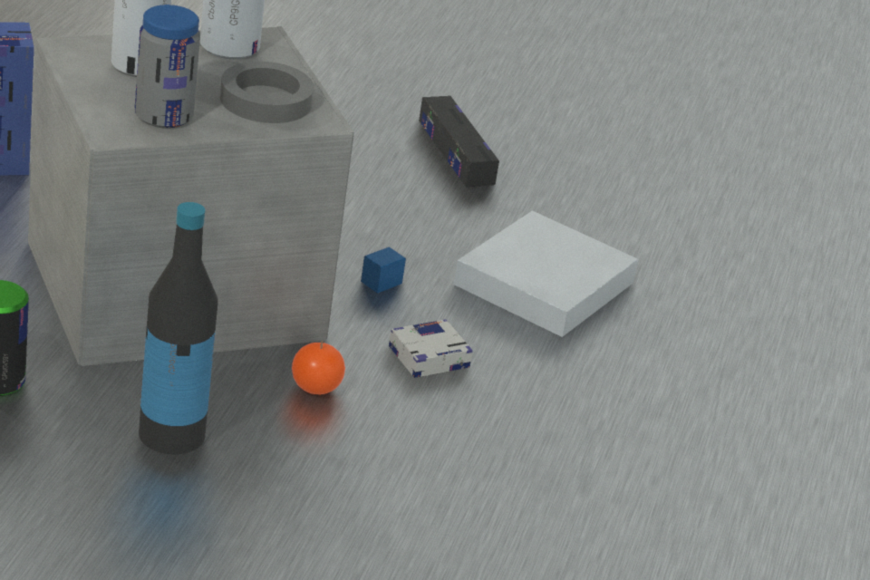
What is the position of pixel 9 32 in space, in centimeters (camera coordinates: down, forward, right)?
(-33.9, 281.1, -55.9)

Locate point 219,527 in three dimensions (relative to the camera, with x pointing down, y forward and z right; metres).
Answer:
(0.258, 2.320, -0.234)

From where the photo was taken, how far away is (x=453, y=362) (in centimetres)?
262.6

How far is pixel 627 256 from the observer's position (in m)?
2.847

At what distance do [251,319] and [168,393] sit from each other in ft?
0.800

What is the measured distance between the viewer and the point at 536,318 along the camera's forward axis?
8.996ft

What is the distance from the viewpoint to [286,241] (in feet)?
8.356

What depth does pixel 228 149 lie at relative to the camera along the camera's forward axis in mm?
2446

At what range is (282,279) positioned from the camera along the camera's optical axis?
257.5cm

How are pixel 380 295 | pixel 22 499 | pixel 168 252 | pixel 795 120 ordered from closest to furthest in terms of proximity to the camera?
pixel 22 499 → pixel 168 252 → pixel 380 295 → pixel 795 120

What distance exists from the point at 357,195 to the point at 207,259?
0.483 m

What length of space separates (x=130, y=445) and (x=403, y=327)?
0.404 meters

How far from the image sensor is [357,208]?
2933mm

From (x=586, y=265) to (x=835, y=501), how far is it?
492 mm

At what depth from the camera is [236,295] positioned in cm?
256.3

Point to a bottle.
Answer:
(179, 343)

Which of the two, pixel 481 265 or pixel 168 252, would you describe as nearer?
pixel 168 252

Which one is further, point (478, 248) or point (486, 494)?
point (478, 248)
